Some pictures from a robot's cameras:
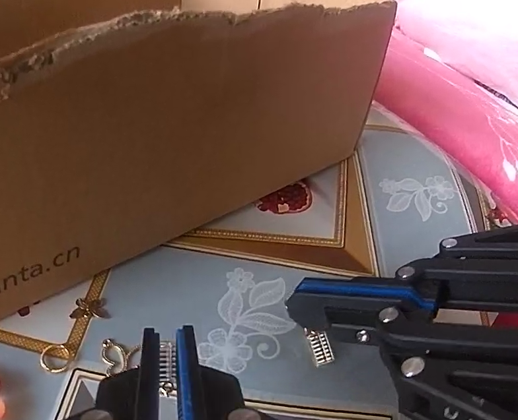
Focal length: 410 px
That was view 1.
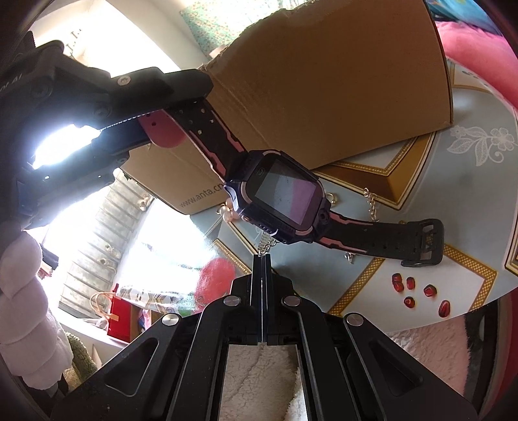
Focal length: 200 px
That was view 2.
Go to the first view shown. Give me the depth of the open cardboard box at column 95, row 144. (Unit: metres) 0.128 m
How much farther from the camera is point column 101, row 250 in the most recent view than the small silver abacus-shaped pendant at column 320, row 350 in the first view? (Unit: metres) 1.383 m
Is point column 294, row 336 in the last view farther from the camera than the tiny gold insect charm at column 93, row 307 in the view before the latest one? no
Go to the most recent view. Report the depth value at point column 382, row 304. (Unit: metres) 0.108 m
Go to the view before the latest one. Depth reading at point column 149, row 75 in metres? 0.126 m
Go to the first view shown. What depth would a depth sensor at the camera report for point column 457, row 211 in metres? 0.252 m
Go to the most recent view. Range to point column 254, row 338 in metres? 0.072 m
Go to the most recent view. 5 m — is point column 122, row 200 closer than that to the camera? yes
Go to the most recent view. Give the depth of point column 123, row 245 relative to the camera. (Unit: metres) 1.827 m
